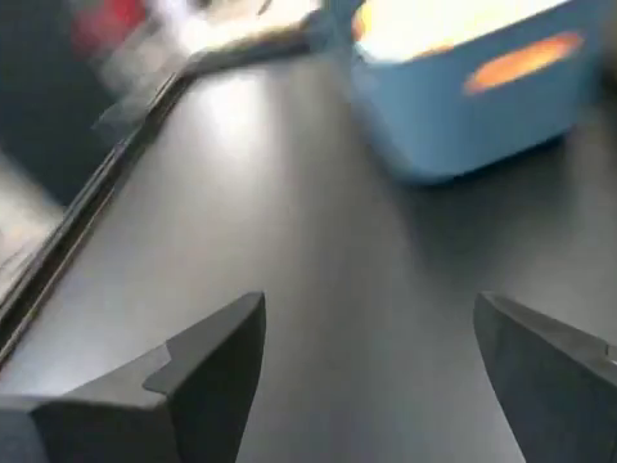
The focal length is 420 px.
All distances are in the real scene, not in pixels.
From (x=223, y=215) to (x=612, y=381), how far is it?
36.9 centimetres

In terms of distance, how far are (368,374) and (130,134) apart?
469mm

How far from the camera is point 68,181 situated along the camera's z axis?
1664 mm

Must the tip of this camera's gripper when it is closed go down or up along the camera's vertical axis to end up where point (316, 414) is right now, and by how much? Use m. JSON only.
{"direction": "down", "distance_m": 0.087}

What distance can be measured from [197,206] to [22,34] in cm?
147.5

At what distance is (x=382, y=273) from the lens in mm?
294

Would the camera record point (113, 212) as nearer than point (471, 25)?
No

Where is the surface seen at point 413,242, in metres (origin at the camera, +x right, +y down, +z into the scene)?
(0.078, 0.008, 0.304)

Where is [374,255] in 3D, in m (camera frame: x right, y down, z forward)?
(0.050, 0.018, 0.308)

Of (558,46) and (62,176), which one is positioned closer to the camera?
(558,46)

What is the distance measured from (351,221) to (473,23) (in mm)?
165

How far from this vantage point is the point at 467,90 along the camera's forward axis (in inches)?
9.92

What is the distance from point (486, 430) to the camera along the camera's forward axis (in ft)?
0.68

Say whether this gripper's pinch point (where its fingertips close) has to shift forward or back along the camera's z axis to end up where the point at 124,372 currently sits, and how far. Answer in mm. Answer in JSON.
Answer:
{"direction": "back", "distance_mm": 42}

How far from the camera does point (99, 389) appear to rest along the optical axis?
0.201ft

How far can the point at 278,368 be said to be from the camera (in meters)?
0.27

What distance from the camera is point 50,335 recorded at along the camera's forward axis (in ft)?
1.21

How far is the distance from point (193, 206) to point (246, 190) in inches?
2.30

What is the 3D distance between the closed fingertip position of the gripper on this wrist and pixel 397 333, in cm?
16.2

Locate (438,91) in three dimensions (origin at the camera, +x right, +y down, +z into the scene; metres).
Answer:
(0.081, -0.086, 0.253)

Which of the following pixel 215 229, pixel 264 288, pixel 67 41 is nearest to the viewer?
pixel 264 288

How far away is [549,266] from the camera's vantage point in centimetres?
25.4

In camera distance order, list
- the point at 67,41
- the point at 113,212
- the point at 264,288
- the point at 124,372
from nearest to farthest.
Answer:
1. the point at 124,372
2. the point at 264,288
3. the point at 113,212
4. the point at 67,41

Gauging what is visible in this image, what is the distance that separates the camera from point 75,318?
37.3 centimetres

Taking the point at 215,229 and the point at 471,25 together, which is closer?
the point at 471,25

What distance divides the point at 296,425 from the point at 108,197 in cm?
37.1

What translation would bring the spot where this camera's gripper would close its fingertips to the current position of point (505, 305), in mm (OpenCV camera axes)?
(28, -3, -16)
